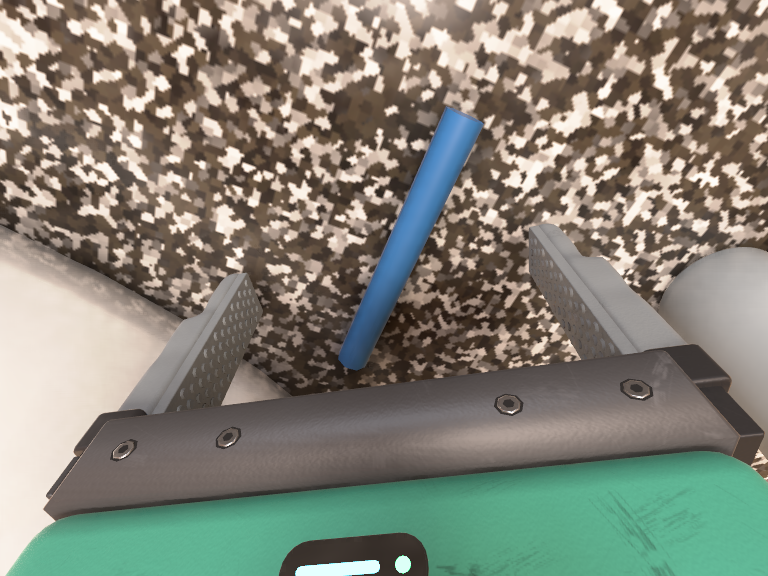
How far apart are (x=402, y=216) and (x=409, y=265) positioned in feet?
0.074

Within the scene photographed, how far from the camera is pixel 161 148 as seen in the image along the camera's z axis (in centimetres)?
16.8

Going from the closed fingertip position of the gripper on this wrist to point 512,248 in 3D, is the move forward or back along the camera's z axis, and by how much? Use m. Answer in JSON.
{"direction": "forward", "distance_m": 0.027}

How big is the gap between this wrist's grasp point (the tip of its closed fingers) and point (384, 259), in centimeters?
1.8

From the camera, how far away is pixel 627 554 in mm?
48

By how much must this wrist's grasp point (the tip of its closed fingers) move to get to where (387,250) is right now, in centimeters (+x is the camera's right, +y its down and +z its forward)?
(0.0, -1.0, 1.5)

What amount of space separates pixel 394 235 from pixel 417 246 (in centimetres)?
1.1

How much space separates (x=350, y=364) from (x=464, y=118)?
127 millimetres

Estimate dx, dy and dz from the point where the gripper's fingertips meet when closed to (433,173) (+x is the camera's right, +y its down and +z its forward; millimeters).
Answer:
(18, -38, -6)

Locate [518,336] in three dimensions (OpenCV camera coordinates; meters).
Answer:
(0.072, 0.026, 0.219)

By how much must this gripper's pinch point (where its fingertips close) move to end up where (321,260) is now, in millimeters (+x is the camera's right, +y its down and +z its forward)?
(-31, -6, 31)

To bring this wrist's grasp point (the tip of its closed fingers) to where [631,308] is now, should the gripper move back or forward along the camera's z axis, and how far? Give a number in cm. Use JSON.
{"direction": "back", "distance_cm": 6.1}

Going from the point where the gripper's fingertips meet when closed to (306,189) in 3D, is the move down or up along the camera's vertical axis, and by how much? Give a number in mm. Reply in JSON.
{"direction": "up", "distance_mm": 36}

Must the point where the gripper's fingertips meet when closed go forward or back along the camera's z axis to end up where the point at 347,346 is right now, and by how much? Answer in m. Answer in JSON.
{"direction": "forward", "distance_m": 0.043}

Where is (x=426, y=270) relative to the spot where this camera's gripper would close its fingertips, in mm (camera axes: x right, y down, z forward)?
(19, -2, 33)

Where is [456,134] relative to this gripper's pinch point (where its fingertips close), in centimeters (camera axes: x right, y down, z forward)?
(2.5, -5.0, -1.4)

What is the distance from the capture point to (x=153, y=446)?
0.076m

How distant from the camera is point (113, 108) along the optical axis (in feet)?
0.527

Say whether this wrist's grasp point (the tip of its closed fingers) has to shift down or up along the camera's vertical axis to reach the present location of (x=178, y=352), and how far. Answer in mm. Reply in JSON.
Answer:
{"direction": "down", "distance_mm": 26}

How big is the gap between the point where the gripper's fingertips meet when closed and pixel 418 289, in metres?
0.043
